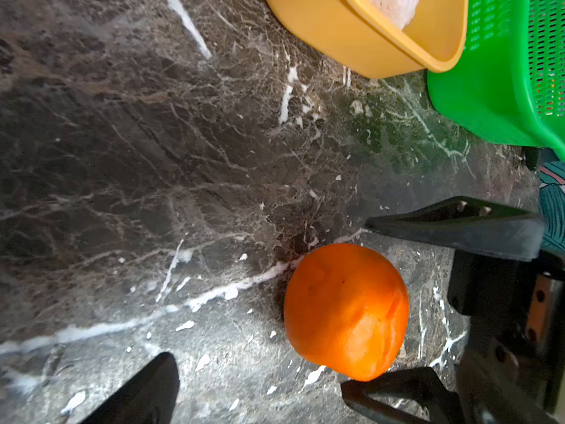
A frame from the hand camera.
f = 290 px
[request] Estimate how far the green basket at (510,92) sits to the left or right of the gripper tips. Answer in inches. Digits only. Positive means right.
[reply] 6.4
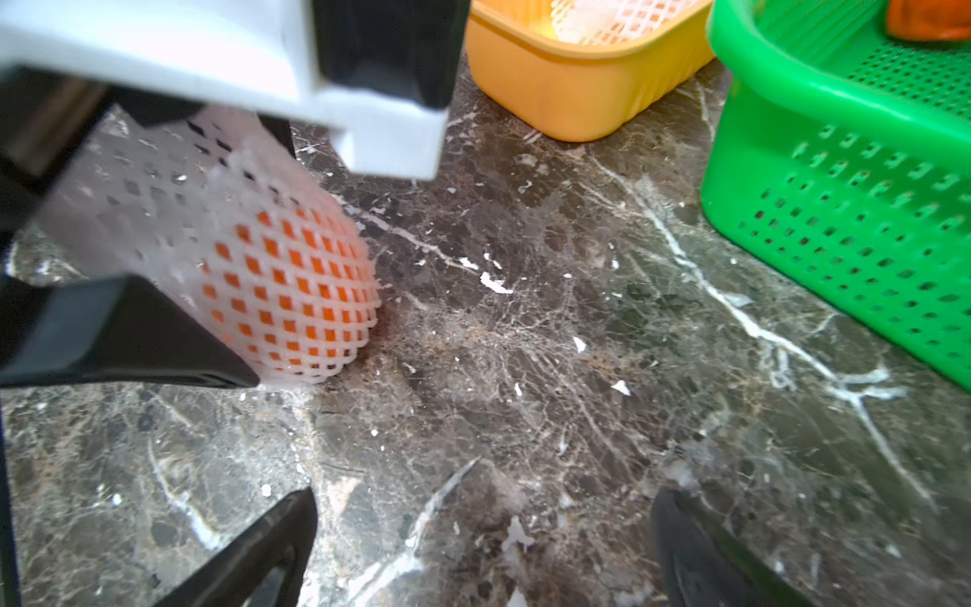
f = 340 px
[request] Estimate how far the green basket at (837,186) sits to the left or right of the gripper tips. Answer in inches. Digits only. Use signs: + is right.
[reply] 5.5
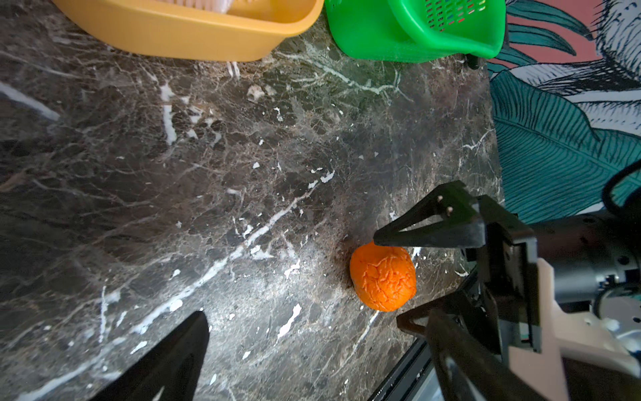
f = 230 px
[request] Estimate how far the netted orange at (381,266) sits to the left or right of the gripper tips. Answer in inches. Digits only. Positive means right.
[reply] 2.2
